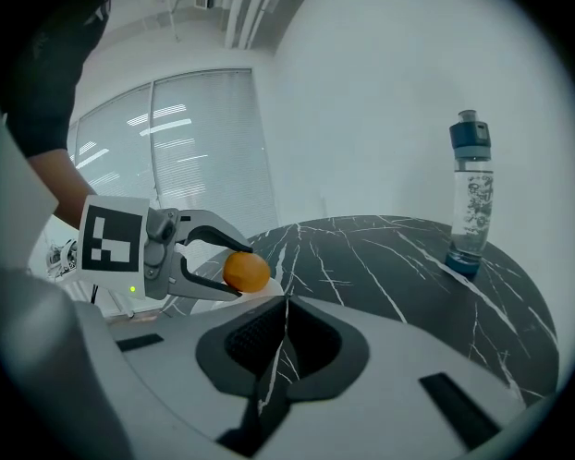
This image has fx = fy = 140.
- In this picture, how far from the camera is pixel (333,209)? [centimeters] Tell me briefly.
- From where the picture was taken, pixel (333,209) is about 98.0 centimeters away.
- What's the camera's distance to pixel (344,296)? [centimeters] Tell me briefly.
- The camera is separated from pixel (344,296) by 18.7 centimeters.
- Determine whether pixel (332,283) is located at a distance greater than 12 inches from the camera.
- no
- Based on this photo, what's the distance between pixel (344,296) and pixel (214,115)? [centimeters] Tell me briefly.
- In the real scene, pixel (344,296) and pixel (214,115) are separated by 165.4 centimeters, point to point.
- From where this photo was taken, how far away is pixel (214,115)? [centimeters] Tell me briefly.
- From the viewpoint of this photo, pixel (214,115) is 101.7 centimeters away.
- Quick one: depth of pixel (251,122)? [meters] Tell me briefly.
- The camera sees pixel (251,122) at a depth of 1.157 meters.
